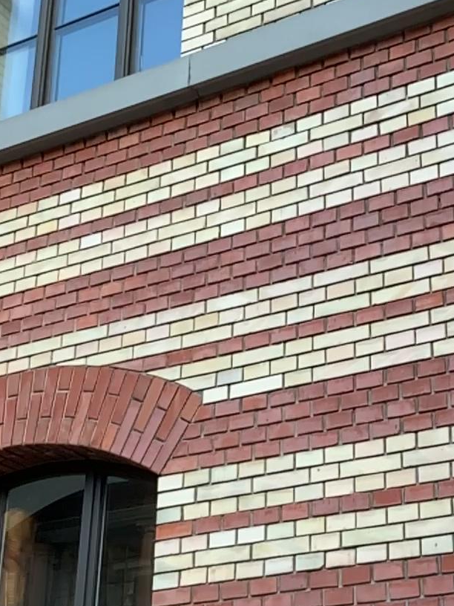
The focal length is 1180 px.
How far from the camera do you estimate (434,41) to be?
16.5 feet

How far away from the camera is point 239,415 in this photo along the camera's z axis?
189 inches

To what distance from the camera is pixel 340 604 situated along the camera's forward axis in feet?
13.8

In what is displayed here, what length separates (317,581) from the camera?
430 centimetres

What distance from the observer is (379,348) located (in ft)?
14.9

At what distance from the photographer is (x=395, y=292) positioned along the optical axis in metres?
4.61

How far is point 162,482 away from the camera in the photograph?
490 centimetres
